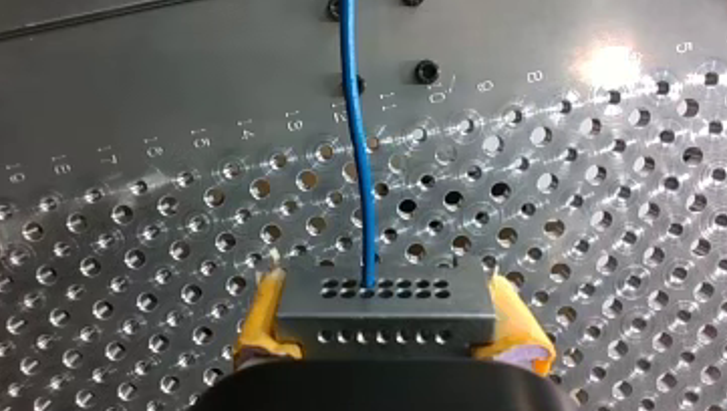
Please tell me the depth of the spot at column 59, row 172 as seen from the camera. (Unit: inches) 10.2 in
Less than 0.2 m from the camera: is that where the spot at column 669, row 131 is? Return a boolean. false
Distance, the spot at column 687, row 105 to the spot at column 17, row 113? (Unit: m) 0.277 m
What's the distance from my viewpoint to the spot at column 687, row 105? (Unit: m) 0.249 m
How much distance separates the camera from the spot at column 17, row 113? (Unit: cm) 25.5 cm
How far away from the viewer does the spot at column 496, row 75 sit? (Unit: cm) 24.6 cm
